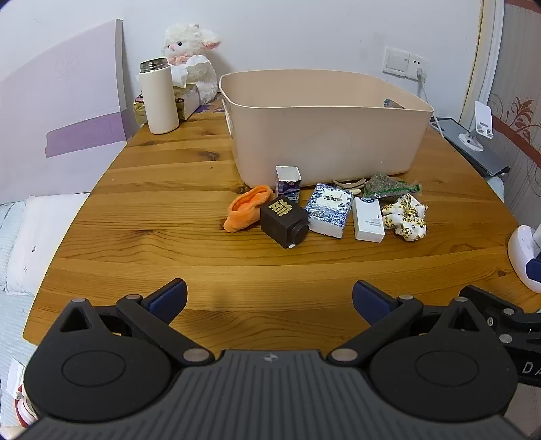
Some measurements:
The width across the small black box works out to 2.1 inches.
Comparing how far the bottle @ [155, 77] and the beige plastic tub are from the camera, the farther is the bottle.
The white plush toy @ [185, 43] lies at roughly 18.7 inches from the camera.
